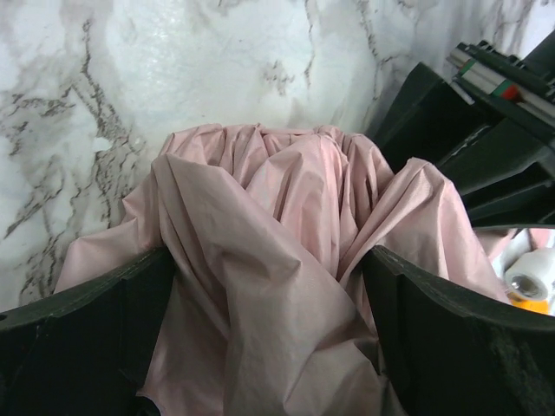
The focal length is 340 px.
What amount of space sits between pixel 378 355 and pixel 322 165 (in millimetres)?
71

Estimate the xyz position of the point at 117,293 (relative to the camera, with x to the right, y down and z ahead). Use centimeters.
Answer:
(-4.8, 2.5, 9.9)

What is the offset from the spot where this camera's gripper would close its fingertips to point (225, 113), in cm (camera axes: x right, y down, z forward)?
(-1.9, -6.4, 0.7)

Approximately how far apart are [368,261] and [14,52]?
147 millimetres

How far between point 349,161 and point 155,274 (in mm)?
90

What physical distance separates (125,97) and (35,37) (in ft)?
0.108

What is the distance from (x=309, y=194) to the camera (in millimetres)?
129

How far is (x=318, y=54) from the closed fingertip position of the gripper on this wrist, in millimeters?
105

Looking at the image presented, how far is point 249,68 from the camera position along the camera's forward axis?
0.157 meters

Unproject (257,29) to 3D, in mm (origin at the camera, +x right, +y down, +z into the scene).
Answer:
(-10, -83, 154)

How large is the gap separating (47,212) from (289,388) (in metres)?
0.109

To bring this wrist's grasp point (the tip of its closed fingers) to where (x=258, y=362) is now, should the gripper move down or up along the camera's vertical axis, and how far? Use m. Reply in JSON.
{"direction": "down", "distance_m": 0.027}

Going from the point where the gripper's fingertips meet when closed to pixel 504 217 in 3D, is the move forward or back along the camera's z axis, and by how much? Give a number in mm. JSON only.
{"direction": "forward", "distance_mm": 20}

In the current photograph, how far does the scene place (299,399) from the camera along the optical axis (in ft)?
0.327

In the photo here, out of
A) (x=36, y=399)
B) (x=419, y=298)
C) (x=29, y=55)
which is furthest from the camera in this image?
(x=29, y=55)

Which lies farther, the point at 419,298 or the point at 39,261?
the point at 39,261

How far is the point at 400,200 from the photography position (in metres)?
0.132

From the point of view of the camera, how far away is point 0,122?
0.382 ft

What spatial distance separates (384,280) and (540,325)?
0.193 feet

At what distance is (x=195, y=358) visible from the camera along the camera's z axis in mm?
135

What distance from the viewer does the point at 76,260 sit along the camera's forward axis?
12.7cm

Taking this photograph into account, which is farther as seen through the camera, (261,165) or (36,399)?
(261,165)

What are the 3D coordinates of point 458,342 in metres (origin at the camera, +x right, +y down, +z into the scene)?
(0.037, 0.027, 0.070)

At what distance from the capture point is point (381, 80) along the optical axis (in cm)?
19.8

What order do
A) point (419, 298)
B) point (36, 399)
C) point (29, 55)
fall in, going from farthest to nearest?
point (29, 55) > point (419, 298) > point (36, 399)

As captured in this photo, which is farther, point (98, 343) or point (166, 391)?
point (166, 391)

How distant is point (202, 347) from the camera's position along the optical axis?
0.134m
